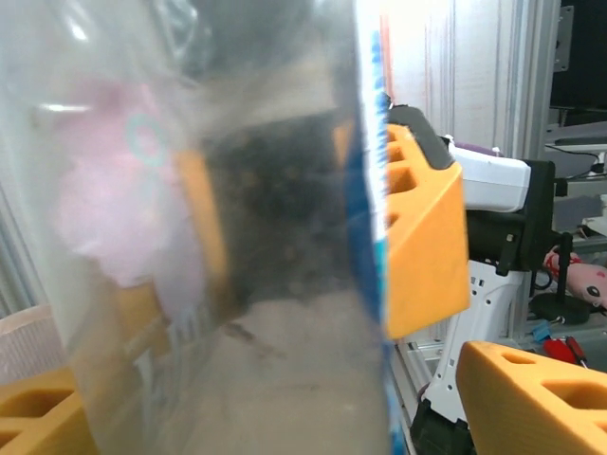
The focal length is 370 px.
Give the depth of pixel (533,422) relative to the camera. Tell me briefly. Somewhere near 0.063 m.
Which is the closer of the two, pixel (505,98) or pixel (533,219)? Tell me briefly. Pixel (533,219) is the nearer one.
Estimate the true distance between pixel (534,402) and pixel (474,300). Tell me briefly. Straight line: 0.414 m.
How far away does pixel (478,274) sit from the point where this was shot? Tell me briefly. Somewhere near 0.433 m.
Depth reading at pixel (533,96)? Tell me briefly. 0.624 m.
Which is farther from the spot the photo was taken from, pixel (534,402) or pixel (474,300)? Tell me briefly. Pixel (474,300) is the farther one.
